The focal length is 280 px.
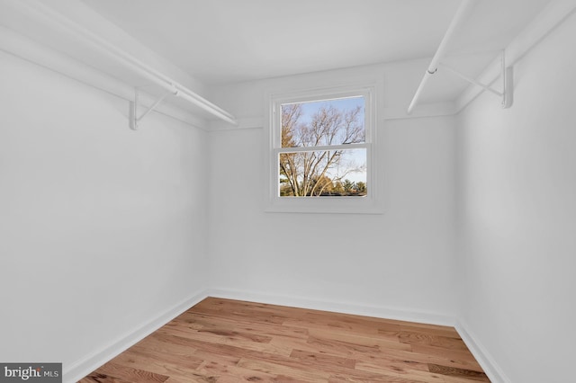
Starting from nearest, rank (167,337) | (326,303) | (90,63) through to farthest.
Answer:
(90,63), (167,337), (326,303)

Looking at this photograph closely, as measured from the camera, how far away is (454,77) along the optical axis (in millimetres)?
1868

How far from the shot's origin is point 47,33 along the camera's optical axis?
138 cm

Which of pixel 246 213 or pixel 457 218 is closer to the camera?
pixel 457 218

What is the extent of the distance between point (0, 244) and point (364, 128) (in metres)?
2.63

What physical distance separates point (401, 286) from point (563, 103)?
1.79m

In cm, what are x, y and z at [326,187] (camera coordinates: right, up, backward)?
(37, 4, -271)

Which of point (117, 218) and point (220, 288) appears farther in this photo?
point (220, 288)

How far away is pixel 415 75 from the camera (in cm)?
242

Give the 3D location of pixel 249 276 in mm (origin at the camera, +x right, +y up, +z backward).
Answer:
(-396, -880, -2861)

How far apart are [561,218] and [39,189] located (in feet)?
8.14

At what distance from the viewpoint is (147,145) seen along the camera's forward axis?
220cm

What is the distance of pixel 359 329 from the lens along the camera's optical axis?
2.26m

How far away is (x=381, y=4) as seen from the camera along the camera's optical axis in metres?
1.70

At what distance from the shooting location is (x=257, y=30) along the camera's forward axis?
6.39 feet

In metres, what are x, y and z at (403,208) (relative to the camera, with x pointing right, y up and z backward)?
(1.03, -0.15, -2.45)

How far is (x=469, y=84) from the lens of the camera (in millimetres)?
1967

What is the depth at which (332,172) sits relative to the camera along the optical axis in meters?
2.70

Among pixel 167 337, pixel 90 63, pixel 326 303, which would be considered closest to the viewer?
pixel 90 63

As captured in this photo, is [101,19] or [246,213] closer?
[101,19]

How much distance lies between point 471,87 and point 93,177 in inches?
103

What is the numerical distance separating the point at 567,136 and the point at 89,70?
2503 mm

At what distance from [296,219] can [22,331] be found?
200cm
